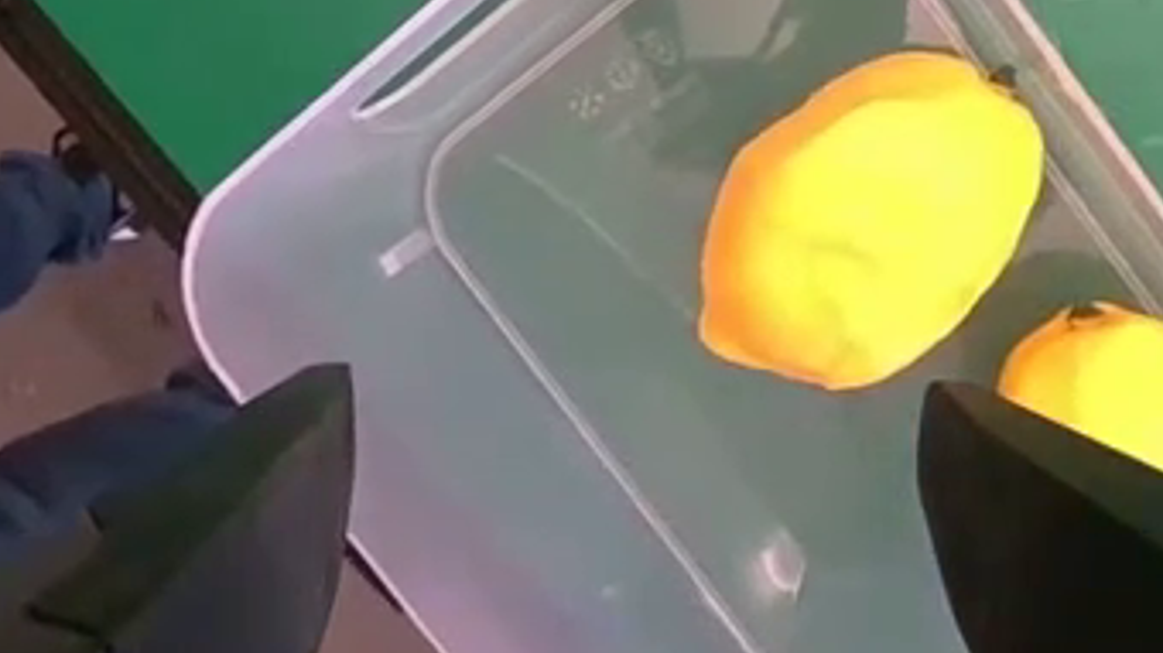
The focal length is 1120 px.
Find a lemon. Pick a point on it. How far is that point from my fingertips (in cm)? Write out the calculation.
Where the fingertips would meet: pixel (654, 415), depth ≈ 10.9 cm
Lemon: pixel (887, 182), depth ≈ 17.9 cm
Forward = object depth - fingertip depth = 17.9 - 10.9 = 7.0 cm
Right of the fingertips ≈ 4.4 cm
Down from the fingertips ≈ -2.5 cm
Total distance = √(forward² + right² + down²) = √(7.0² + 4.4² + (-2.5)²) = 8.6 cm
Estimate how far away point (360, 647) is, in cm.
128.3
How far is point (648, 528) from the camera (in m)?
0.274
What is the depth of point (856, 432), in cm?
25.4
